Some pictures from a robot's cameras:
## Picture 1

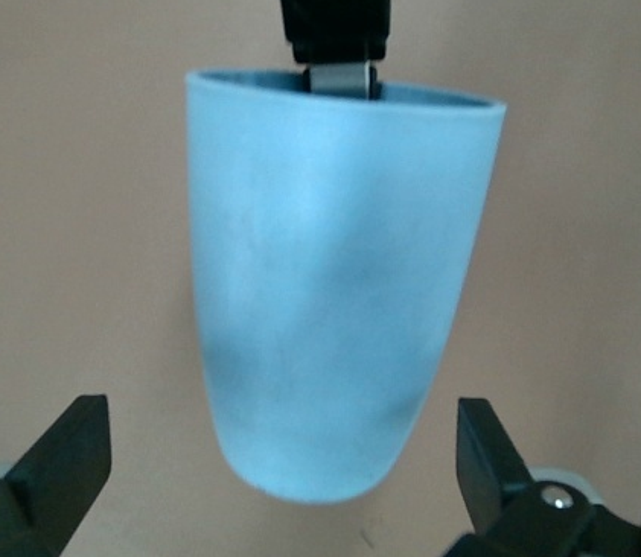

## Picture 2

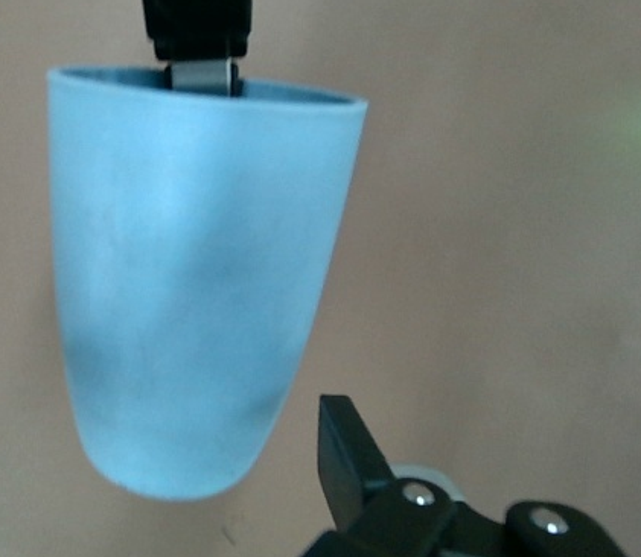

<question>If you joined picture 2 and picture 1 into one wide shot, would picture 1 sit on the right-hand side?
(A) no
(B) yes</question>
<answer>A</answer>
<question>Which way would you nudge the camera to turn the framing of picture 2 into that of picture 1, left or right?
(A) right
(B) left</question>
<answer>B</answer>
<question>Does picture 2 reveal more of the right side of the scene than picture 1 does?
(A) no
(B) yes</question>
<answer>B</answer>
